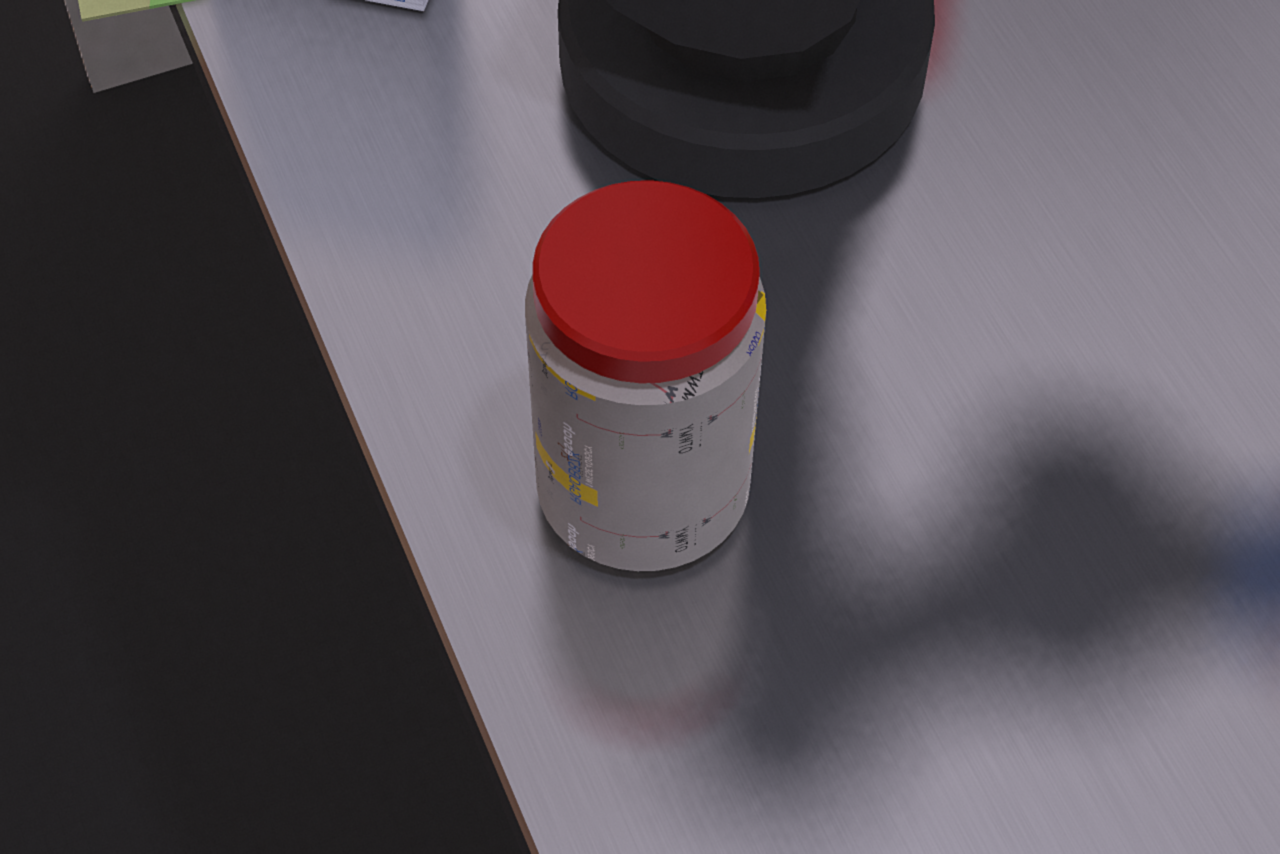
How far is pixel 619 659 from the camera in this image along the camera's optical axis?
69.1cm

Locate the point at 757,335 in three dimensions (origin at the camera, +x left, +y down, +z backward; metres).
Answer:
(-0.035, -0.027, -0.633)

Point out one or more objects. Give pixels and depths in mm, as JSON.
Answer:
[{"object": "jar", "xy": [644, 372], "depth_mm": 611}]

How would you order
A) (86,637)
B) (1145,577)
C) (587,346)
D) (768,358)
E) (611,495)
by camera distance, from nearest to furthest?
(587,346) < (611,495) < (1145,577) < (768,358) < (86,637)

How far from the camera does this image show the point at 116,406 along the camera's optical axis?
5.289 feet

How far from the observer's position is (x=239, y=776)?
144.8 cm

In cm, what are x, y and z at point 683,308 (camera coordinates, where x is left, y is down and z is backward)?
(-1.3, -3.4, -61.5)

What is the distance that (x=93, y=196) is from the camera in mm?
1724

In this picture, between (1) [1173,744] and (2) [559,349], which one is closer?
(2) [559,349]

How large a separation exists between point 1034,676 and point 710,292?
17.5 centimetres

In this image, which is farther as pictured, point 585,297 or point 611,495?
point 611,495

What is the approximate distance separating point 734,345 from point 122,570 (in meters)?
1.005

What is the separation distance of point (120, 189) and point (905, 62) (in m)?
1.075

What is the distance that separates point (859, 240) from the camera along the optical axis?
786 millimetres

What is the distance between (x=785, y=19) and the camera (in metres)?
0.723

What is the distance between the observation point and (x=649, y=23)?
745mm

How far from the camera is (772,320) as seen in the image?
2.512 feet

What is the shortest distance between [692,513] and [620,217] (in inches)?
4.05
